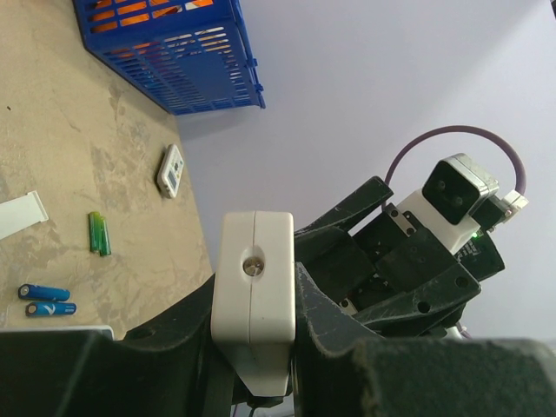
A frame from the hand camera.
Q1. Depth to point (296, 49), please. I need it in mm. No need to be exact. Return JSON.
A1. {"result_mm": 808}

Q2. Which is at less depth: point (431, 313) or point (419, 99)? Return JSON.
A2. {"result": "point (431, 313)"}

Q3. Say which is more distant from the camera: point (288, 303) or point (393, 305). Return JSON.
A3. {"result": "point (393, 305)"}

